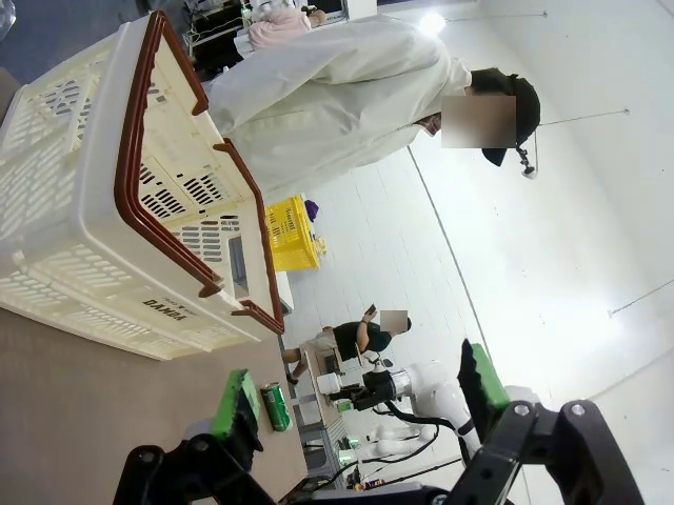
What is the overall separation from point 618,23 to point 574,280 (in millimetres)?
3528

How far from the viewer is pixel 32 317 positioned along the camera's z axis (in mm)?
286

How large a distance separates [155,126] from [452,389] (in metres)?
0.97

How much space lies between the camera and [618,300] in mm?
3938

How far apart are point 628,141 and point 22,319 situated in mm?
5658

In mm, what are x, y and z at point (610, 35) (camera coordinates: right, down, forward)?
(3608, -2962, 3471)

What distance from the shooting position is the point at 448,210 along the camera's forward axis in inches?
185.21

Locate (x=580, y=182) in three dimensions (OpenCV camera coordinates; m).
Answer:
(3.344, -1.047, 4.448)

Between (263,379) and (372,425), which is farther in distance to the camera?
(372,425)

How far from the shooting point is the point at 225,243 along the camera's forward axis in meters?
0.60

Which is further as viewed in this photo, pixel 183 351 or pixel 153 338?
pixel 183 351

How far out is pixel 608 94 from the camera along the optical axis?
387.1 centimetres

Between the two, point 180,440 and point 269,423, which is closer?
point 180,440

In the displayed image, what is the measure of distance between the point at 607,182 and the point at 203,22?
5370 mm

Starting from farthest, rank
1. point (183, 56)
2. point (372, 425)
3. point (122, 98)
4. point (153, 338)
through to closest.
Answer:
point (372, 425) > point (153, 338) > point (183, 56) > point (122, 98)

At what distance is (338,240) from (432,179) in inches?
58.33

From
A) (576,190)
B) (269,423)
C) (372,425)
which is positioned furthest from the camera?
(576,190)

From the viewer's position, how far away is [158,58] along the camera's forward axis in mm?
341

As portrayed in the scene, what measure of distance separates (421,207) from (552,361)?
2.54 m

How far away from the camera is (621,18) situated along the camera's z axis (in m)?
3.19

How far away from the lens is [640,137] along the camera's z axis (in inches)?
141.98

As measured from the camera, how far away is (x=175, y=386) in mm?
552

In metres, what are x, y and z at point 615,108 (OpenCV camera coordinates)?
(3.692, -1.993, 3.835)
